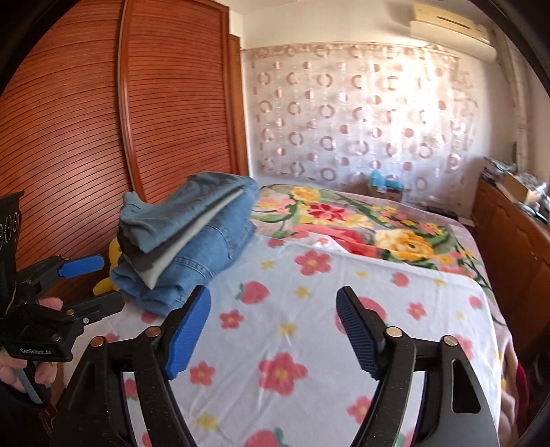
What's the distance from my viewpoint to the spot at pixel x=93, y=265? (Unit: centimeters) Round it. 19 centimeters
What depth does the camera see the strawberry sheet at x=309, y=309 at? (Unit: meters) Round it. 0.27 meters
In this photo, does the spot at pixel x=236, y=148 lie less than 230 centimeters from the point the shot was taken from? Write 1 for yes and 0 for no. 1
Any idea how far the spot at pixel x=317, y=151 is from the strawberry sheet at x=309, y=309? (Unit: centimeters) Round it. 191 centimeters
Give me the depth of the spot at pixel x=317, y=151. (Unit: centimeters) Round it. 191 centimeters
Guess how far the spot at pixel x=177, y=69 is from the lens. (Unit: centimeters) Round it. 77 centimeters
